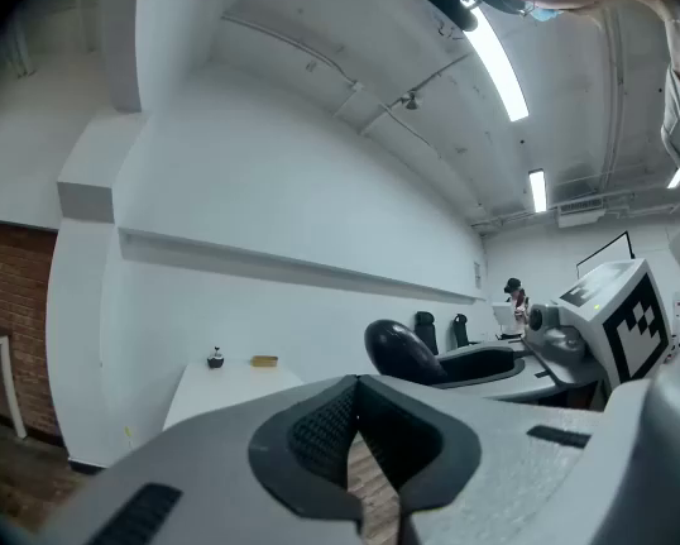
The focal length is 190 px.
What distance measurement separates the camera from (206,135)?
105.2 centimetres

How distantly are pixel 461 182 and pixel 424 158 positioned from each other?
28.35 inches

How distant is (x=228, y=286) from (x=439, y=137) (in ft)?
9.60

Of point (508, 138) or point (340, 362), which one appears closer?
point (340, 362)

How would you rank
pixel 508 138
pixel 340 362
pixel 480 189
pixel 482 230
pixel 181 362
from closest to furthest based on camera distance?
pixel 181 362 → pixel 340 362 → pixel 508 138 → pixel 480 189 → pixel 482 230

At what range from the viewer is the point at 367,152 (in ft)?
6.51

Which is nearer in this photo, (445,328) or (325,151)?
(325,151)

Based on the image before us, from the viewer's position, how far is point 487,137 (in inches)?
72.63

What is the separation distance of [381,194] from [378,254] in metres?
0.72

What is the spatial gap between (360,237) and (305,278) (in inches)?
24.92

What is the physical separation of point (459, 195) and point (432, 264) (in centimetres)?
157.7

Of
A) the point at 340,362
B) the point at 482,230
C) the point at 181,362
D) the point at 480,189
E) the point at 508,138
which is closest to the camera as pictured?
the point at 181,362

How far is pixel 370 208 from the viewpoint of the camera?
6.135 ft

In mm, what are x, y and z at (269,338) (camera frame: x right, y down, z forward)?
(-508, 468, 1291)

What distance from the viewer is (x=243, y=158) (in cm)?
120.1

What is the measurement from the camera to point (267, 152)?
131.5 cm

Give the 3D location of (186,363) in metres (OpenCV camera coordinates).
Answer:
(-0.978, 0.557, 0.958)

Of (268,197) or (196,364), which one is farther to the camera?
(268,197)

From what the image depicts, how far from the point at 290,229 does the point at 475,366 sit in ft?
4.46

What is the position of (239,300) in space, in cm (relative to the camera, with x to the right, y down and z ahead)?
(-68.7, 18.4, 122.2)

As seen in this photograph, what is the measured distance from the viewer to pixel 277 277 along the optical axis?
139.7 centimetres

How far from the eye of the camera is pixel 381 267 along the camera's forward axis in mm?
1820

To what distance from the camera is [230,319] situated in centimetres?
116.8
